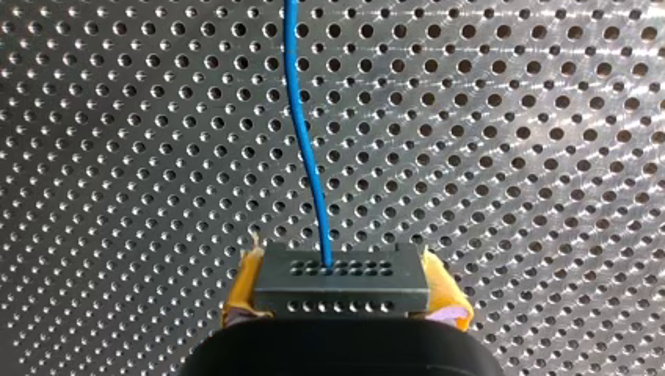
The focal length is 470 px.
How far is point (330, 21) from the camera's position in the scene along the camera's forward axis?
288 millimetres

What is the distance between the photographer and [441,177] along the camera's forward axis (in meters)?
0.32

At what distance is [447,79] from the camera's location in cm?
29.3

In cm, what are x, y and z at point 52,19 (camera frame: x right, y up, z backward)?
(-18.5, 11.9, -31.1)

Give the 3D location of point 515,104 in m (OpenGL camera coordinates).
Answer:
(0.112, 0.060, -0.292)

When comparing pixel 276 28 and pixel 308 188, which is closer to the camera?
pixel 276 28

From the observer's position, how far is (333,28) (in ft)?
0.96

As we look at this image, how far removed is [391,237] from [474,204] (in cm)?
6.3

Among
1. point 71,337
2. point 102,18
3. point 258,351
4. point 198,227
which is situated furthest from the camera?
point 71,337

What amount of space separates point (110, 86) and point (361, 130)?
0.17m

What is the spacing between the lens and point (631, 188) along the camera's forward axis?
303mm

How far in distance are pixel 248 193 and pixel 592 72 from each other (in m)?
0.23

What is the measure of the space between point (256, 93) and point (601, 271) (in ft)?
0.87

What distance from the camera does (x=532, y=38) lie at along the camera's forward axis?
277mm

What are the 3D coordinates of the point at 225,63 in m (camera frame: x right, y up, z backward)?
(-0.071, 0.089, -0.306)

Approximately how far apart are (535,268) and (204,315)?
259mm

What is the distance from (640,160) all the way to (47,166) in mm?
410

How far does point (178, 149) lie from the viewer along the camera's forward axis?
334 mm

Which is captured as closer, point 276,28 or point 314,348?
point 314,348

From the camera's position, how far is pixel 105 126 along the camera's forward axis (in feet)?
1.10

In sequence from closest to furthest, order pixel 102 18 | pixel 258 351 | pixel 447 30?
pixel 258 351 → pixel 447 30 → pixel 102 18

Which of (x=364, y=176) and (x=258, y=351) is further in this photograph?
(x=364, y=176)

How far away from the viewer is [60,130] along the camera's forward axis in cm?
34.1
